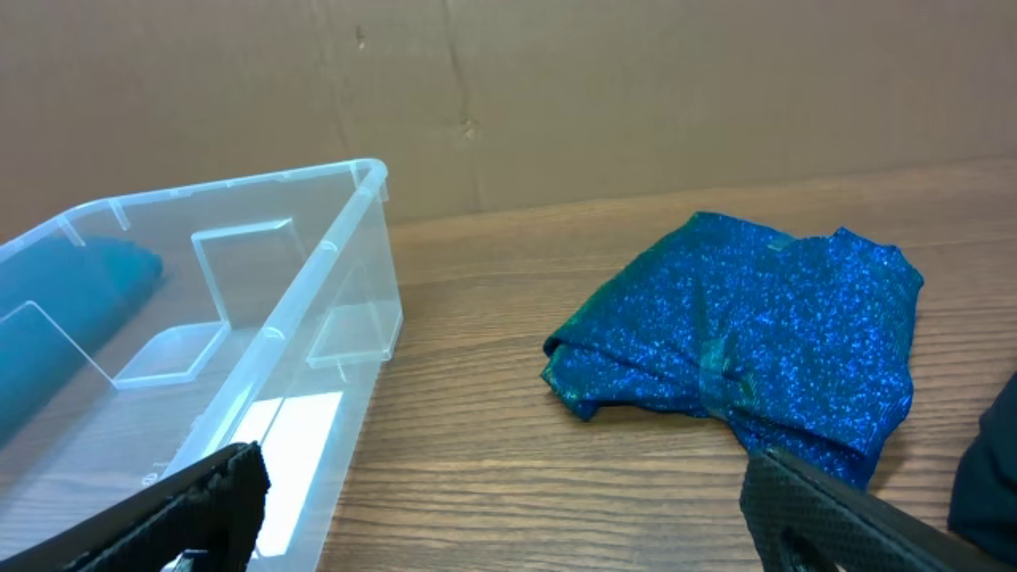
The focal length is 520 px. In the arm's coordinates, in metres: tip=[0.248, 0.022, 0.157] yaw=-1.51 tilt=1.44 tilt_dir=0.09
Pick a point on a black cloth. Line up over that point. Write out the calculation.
Black cloth: pixel (982, 502)
Where the gripper would land: below the picture
Offset right in the picture ≈ 0.192 m
Offset up in the picture ≈ 0.082 m
Picture right, in the arm's axes = (cos(yaw), sin(yaw)) = (cos(-1.51), sin(-1.51)) = (0.061, -0.998)
Picture up, in the arm's axes = (-sin(yaw), cos(yaw)) = (0.998, 0.061)
Move = offset right · picture right + offset up · picture up = 0.192 · (0.061, -0.998) + 0.082 · (0.998, 0.061) = (0.094, -0.187) m
New position = tip + move = (0.248, 0.022) + (0.094, -0.187) = (0.342, -0.165) m
Length of the move = √(0.094² + (-0.187)²) = 0.209 m
Lined up before the move (within 0.02 m)? 0.209 ≥ 0.02, so no
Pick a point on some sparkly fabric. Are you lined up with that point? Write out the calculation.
Sparkly fabric: pixel (747, 331)
Where the gripper would land: below the picture
Offset right in the picture ≈ 0.130 m
Offset up in the picture ≈ 0.193 m
Picture right, in the arm's axes = (cos(yaw), sin(yaw)) = (cos(-1.51), sin(-1.51)) = (0.061, -0.998)
Picture up, in the arm's axes = (-sin(yaw), cos(yaw)) = (0.998, 0.061)
Move = offset right · picture right + offset up · picture up = 0.130 · (0.061, -0.998) + 0.193 · (0.998, 0.061) = (0.201, -0.118) m
New position = tip + move = (0.248, 0.022) + (0.201, -0.118) = (0.449, -0.096) m
Length of the move = √(0.201² + (-0.118)²) = 0.233 m
Lined up (within 0.02 m)? 0.233 ≥ 0.02, so no
